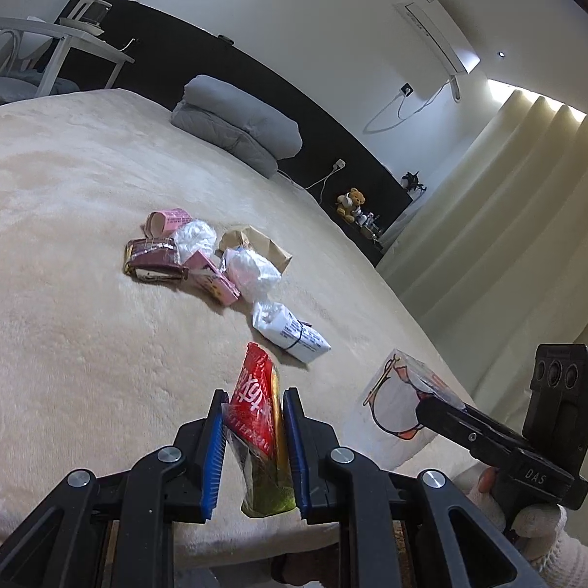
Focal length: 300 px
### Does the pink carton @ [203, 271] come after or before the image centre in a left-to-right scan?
Before

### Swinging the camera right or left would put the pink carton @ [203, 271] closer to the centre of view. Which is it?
Left

